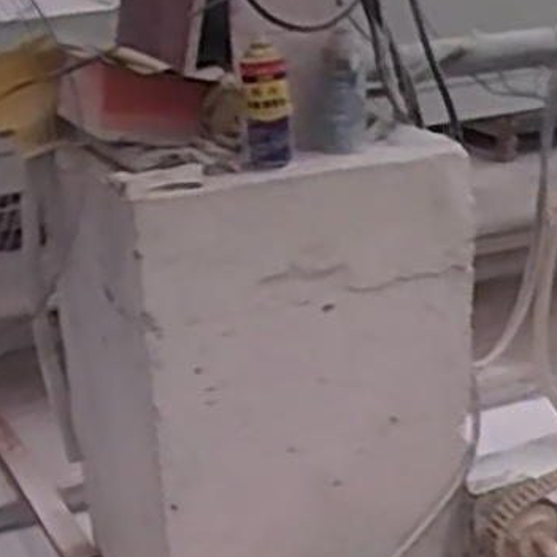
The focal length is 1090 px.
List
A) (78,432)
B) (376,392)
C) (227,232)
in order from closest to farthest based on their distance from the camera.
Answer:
(227,232)
(376,392)
(78,432)

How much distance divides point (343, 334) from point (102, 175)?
1.390ft

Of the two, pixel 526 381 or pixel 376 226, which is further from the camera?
pixel 526 381

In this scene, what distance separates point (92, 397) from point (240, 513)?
1.309 ft

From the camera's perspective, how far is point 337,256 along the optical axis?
159.4 centimetres

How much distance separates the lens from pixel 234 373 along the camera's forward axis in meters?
1.560

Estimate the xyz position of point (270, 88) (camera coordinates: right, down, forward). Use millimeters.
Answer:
(-11, -262, 1538)

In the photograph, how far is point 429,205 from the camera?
1644mm

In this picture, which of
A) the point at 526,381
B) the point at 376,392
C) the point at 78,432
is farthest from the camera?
the point at 526,381

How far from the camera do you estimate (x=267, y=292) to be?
1.542 m

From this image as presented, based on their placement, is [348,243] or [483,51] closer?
[348,243]

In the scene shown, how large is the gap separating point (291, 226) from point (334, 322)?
0.177 meters

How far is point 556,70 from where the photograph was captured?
7.050ft

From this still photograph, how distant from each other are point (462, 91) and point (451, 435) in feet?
3.686

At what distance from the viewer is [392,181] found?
1609mm

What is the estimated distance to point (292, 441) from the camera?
1.636 meters

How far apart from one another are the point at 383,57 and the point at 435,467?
0.654 metres

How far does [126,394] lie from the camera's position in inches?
64.97

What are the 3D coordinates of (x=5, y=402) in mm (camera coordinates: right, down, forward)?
(-685, 310, 2694)

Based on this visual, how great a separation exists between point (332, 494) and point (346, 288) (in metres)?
0.327

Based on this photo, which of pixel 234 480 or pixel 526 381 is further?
pixel 526 381

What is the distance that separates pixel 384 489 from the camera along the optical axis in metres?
1.707

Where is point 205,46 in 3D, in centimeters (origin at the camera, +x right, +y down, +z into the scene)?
(-10.2, -31.9, 154.3)
